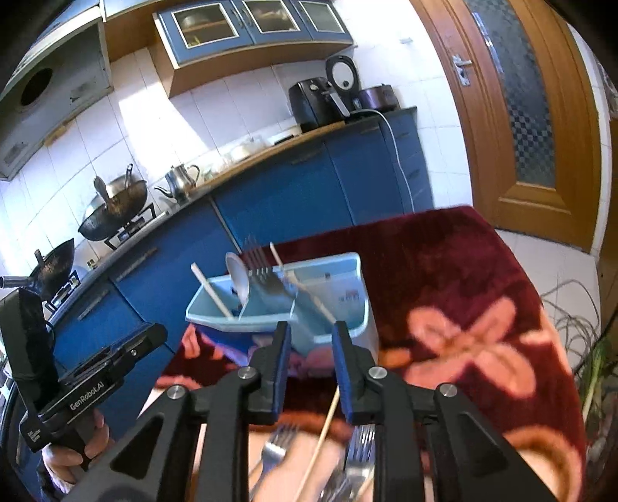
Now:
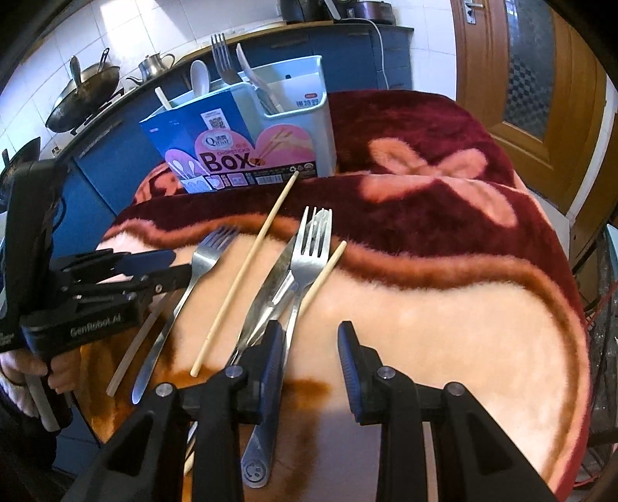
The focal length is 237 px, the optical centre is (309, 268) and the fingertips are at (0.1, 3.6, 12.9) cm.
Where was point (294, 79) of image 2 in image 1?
[335, 280]
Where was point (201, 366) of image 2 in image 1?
out of view
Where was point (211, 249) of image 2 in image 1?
[278, 447]
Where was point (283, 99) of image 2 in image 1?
[326, 298]
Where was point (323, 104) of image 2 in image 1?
[367, 319]
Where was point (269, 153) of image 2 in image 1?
[319, 363]
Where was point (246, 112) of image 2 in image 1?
[295, 334]
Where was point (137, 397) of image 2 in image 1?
out of view
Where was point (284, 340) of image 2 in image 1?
out of view
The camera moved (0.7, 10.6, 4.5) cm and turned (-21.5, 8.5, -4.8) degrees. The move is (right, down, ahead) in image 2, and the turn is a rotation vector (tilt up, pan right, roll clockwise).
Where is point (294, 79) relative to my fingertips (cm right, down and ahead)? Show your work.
Same point in image 1: (335, 280)
Lens distortion: too large to triangulate
Depth ≈ 17.2 cm
Right of the camera ≈ -1.4 cm
Down from the camera ≈ -17.9 cm
From the fingertips = (right, down, depth) - fingertips = (-1.4, -17.9, 17.2) - (0.1, 3.6, 12.9) = (-1.5, -21.5, 4.3) cm
Between the fingers? no
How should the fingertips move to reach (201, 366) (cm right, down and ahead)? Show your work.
Same point in image 1: out of view, so can't triangulate
Depth ≈ 13.0 cm
Right of the camera ≈ -6.9 cm
Down from the camera ≈ 6.2 cm
From the fingertips = (right, down, depth) - fingertips = (-6.9, 6.2, 13.0) - (0.1, 3.6, 12.9) = (-7.0, 2.6, 0.1) cm
Between the fingers? no
